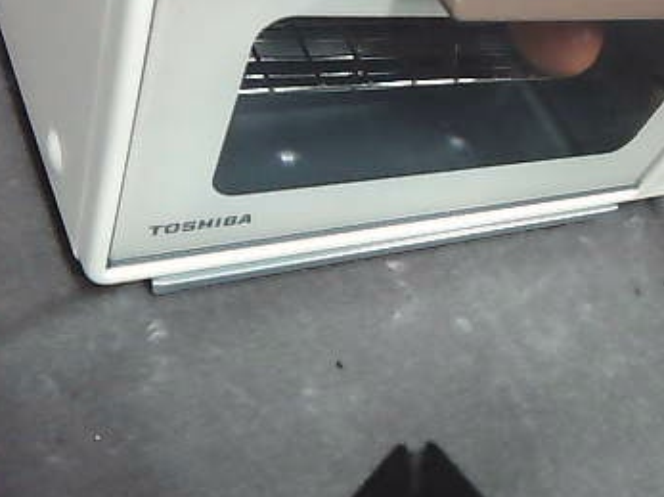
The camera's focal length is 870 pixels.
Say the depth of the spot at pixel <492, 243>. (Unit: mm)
468
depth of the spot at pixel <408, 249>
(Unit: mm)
433
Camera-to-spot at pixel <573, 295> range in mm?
462
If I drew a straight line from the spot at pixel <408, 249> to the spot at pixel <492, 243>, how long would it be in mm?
61
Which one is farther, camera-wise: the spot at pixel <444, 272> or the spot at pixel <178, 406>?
spot at pixel <444, 272>
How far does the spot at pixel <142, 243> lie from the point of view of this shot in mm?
342
